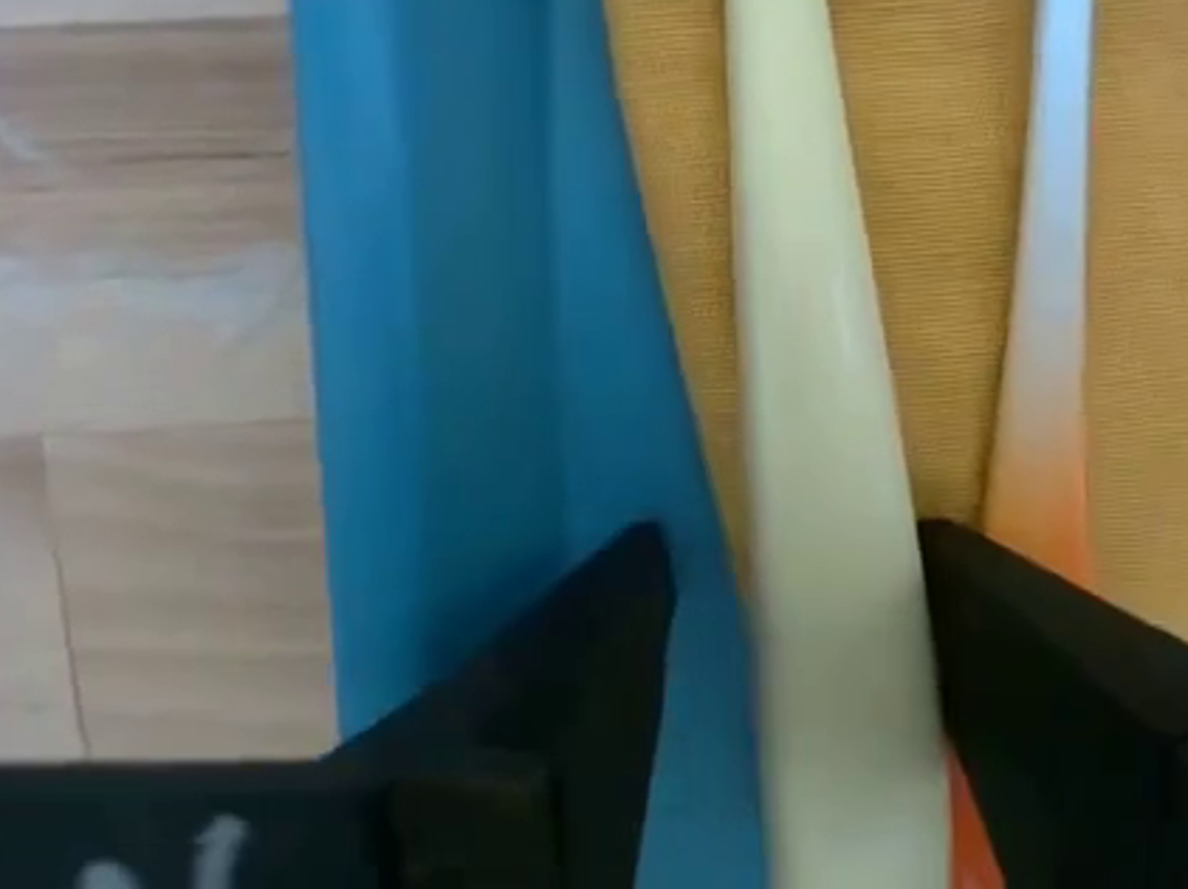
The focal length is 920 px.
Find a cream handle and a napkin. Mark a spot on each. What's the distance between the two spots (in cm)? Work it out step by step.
Cream handle: at (839, 692), depth: about 8.9 cm
Napkin: at (1169, 210), depth: about 9.3 cm
Offset across the image: about 5.9 cm
Depth offset = 9.3 - 8.9 = 0.4 cm
Distance = sqrt(offset across the image^2 + depth offset^2) = sqrt(5.9^2 + 0.4^2) = 5.9 cm
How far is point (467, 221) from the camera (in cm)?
8.3
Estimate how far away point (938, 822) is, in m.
0.091
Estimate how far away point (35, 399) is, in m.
0.105
